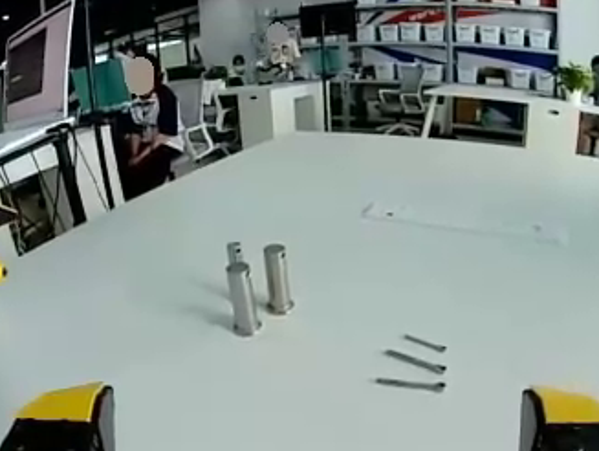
| greater camera distance (the monitor seen at (x=44, y=55), point (x=283, y=17)) | point (x=283, y=17) |
| line length the monitor seen at (x=44, y=55) to point (x=55, y=340) | 62 centimeters |
| camera distance point (x=521, y=70) minus point (x=541, y=402) | 406 centimeters |
